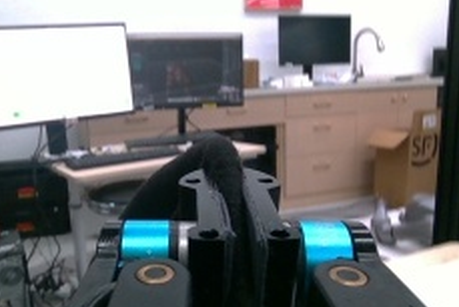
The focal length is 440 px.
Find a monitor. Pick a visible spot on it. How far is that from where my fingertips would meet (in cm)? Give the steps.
Where the fingertips would meet: at (221, 214), depth ≈ 11.4 cm
Monitor: at (47, 71), depth ≈ 163.6 cm
Forward = object depth - fingertip depth = 163.6 - 11.4 = 152.2 cm
Right of the fingertips ≈ -52.8 cm
Down from the fingertips ≈ -44.0 cm
Straight-line distance = √(forward² + right² + down²) = √(152.2² + (-52.8)² + (-44.0)²) = 167.0 cm
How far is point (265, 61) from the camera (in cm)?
323.5
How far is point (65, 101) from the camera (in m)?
1.684
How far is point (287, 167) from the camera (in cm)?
301.7
